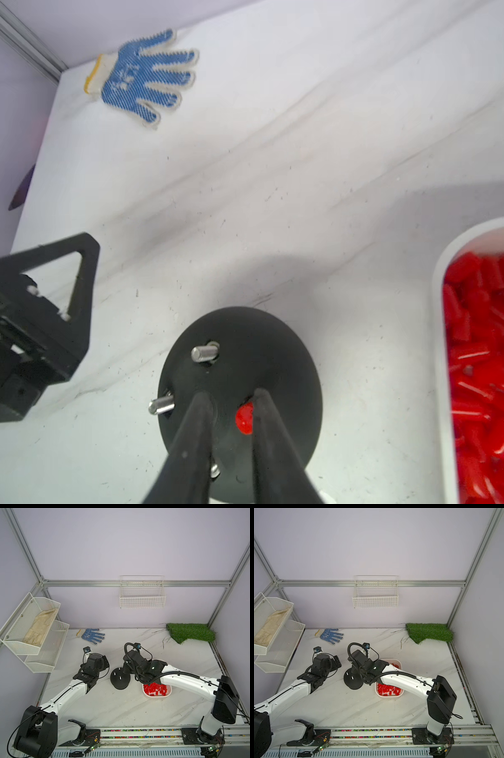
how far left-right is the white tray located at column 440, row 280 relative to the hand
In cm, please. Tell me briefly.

Probably 13.4 cm right.

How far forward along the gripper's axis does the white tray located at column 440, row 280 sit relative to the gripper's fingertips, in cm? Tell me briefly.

Something like 9.0 cm.

